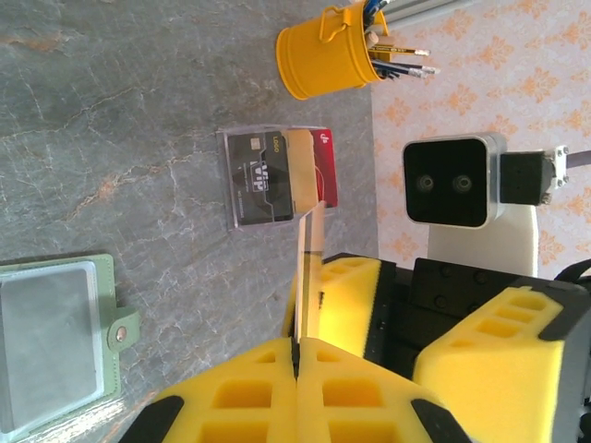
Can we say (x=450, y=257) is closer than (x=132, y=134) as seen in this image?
Yes

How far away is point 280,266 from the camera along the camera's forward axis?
0.449 meters

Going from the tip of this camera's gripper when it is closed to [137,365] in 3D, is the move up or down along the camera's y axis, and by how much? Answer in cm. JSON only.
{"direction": "down", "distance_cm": 7.8}

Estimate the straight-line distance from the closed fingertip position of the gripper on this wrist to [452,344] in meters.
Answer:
0.042

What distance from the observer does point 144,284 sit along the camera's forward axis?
0.951 ft

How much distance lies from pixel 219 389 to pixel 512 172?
0.147m

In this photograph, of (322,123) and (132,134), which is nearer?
(132,134)

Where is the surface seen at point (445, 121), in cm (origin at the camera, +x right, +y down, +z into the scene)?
(30.3, -19.8, 70.8)

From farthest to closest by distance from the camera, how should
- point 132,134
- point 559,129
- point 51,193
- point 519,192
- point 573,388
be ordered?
point 559,129
point 132,134
point 51,193
point 519,192
point 573,388

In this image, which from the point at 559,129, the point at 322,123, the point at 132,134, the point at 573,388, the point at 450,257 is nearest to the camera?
the point at 573,388

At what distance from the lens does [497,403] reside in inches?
3.62

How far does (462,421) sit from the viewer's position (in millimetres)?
92

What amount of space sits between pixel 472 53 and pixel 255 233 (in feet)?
1.877

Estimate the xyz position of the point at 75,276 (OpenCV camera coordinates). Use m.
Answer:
(-0.143, 0.036, 0.238)

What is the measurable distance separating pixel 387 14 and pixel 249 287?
65.3 centimetres

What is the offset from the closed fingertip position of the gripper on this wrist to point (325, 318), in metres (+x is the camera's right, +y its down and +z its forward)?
(0.013, 0.005, 0.055)

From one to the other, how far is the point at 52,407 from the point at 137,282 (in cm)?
9.5

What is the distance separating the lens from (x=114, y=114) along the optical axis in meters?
0.272

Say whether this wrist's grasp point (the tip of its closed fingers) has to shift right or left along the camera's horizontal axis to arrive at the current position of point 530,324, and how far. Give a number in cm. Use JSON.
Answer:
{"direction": "right", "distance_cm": 6.9}

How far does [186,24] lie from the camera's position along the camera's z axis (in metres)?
0.332

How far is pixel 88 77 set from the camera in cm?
25.6

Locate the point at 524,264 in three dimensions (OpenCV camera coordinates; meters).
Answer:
(0.102, 0.018, 0.158)

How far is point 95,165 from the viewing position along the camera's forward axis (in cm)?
25.9

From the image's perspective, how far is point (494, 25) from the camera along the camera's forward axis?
0.656 m

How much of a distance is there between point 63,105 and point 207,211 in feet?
0.480

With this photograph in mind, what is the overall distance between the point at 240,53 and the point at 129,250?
0.807ft
